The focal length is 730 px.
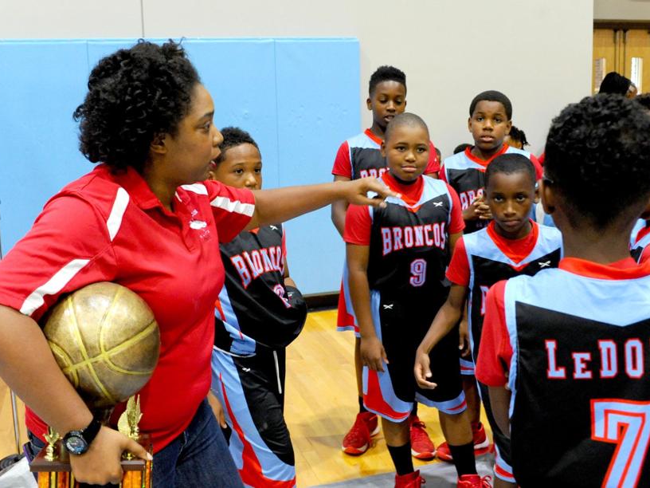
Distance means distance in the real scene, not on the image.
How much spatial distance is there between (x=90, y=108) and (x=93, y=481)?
0.89 meters

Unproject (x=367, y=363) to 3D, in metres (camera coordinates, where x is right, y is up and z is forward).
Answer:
(0.19, -0.53, 3.21)

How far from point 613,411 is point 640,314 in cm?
20

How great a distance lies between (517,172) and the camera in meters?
2.88

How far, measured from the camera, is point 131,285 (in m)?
1.74

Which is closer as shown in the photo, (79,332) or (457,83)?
(79,332)

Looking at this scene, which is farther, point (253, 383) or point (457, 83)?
point (457, 83)

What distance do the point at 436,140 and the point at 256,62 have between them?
1886 millimetres

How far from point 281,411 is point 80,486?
4.39ft

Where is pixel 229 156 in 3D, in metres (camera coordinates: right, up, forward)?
(-0.39, 0.36, 3.03)

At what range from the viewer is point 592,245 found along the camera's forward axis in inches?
58.7

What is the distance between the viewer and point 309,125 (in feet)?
20.9

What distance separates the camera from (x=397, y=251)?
3260 mm

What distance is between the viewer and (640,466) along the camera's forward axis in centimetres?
144

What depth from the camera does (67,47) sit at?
5703mm

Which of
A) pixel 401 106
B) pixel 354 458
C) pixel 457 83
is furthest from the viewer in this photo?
pixel 457 83

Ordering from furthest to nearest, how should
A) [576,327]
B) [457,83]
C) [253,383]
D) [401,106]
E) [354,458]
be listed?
1. [457,83]
2. [401,106]
3. [354,458]
4. [253,383]
5. [576,327]

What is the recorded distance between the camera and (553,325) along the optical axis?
1.44 m

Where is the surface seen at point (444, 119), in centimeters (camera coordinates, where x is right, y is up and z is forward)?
(114, 119, 691)

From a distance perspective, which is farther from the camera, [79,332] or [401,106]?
[401,106]

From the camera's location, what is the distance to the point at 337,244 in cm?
658

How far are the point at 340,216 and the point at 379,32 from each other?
2.90 meters

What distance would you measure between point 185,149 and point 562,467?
1.16 metres
